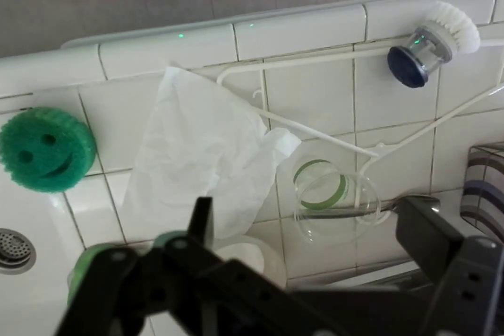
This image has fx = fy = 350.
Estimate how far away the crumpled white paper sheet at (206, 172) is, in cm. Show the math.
Physical size ≈ 18.2 cm
Endpoints: (140, 147), (267, 195)
Size in the image = sqrt((267 - 140)^2 + (195 - 147)^2) = 136 px
Depth = focal length * physical size / size in the image = 350 * 18.2 / 136 = 46.8 cm
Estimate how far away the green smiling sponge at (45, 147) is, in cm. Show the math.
Physical size ≈ 10.2 cm
Endpoints: (13, 180), (76, 117)
Size in the image = sqrt((76 - 13)^2 + (180 - 117)^2) = 89 px
Depth = focal length * physical size / size in the image = 350 * 10.2 / 89 = 40.1 cm
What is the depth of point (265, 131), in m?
0.45
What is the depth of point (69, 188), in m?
0.42
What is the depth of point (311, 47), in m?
0.42
